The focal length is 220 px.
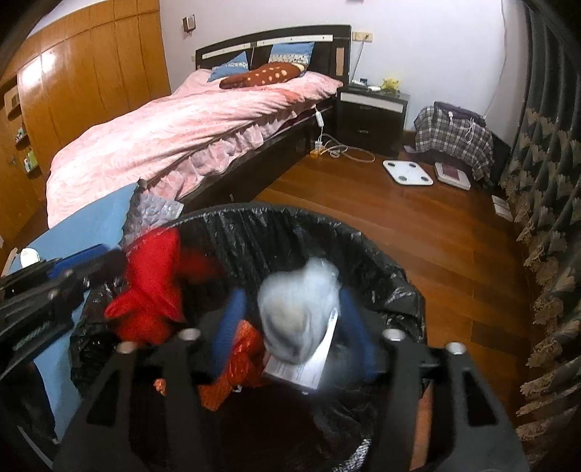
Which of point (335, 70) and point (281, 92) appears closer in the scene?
point (281, 92)

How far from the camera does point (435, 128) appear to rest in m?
1.18

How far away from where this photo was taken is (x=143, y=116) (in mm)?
1028

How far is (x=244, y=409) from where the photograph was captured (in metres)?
0.22

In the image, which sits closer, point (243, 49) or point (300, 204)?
point (300, 204)

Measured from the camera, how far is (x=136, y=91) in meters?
2.08

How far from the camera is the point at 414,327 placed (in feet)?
0.47

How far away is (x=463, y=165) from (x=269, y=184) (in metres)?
1.44

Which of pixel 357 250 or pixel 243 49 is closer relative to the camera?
pixel 357 250

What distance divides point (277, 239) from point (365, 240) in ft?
0.39

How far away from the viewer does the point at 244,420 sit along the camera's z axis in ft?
0.67

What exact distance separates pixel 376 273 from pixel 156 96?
3.79m

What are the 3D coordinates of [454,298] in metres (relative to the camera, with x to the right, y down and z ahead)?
(0.652, 0.245, 0.693)

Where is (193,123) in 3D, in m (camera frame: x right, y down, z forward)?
(-0.389, -0.449, 0.724)

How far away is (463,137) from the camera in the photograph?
43.21 inches

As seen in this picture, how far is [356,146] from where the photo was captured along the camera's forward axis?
154.6 cm

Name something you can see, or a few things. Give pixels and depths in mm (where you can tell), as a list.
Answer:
- white paper (309, 367)
- blurred grey-white wad (298, 309)
- bin (381, 254): 217 mm

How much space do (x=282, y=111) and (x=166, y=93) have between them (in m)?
2.87
